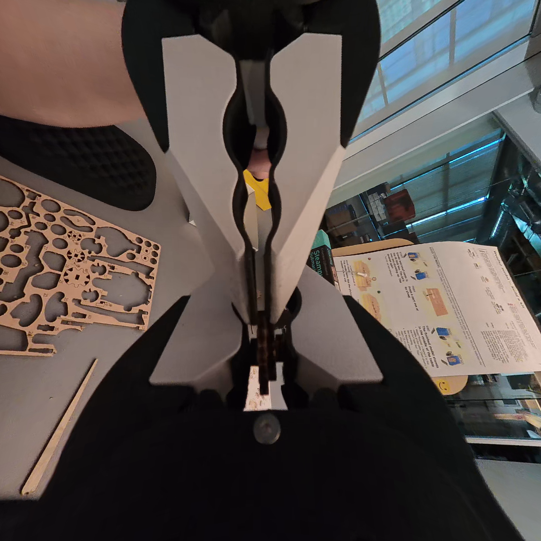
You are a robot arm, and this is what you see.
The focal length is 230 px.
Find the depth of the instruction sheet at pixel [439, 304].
Maybe 18.7 in.
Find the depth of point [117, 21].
Maybe 7.3 in.
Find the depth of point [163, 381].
Maybe 2.5 in.
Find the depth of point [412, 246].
Maybe 21.4 in.
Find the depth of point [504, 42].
Maybe 92.8 in.
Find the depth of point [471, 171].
Maybe 151.8 in.
